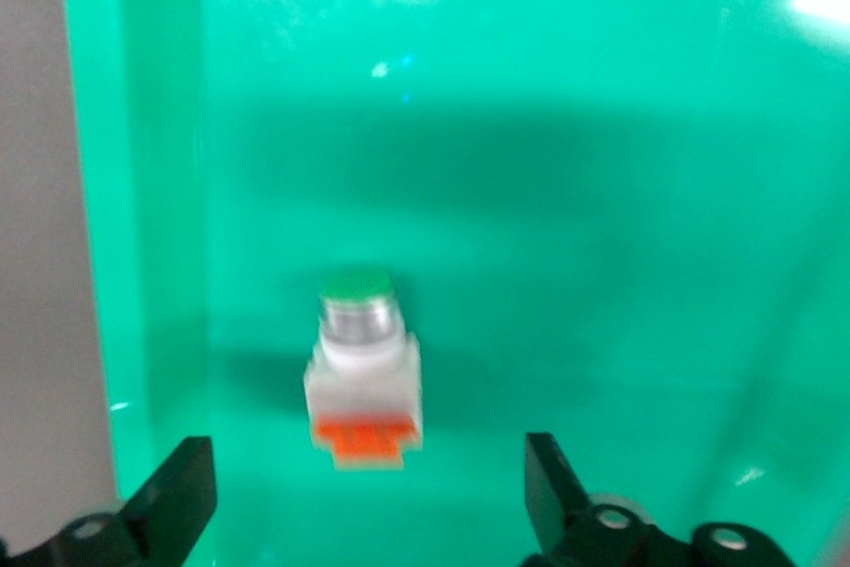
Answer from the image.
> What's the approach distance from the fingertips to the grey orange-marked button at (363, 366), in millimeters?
around 16mm
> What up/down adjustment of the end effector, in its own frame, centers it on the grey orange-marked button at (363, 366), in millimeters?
up by 28mm
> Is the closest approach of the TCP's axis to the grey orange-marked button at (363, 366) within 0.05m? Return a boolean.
true
